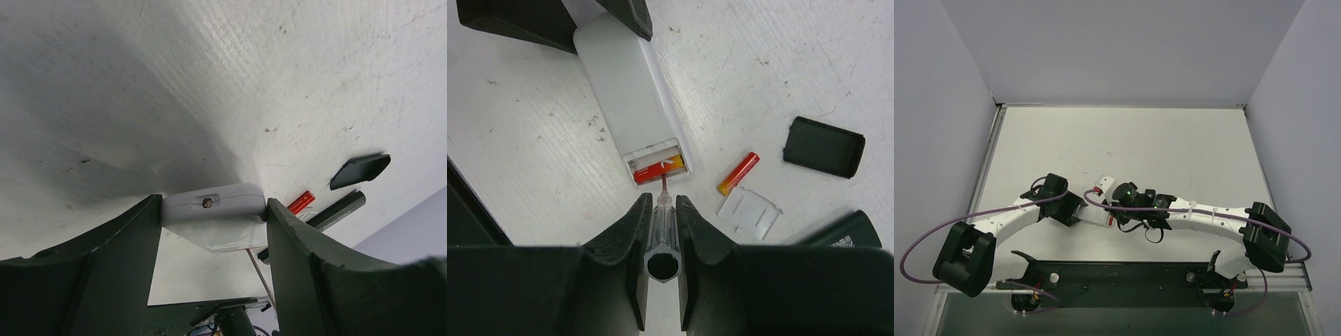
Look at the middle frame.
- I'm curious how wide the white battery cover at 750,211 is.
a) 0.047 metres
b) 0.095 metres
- a
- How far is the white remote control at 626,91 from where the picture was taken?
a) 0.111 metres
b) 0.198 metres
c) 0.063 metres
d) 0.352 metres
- b
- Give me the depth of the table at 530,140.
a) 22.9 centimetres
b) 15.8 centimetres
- a
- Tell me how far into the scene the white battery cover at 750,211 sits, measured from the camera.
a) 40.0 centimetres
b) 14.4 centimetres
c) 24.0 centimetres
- c
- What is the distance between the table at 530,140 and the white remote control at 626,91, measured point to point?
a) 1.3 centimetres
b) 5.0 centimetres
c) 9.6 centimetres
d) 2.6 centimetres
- c
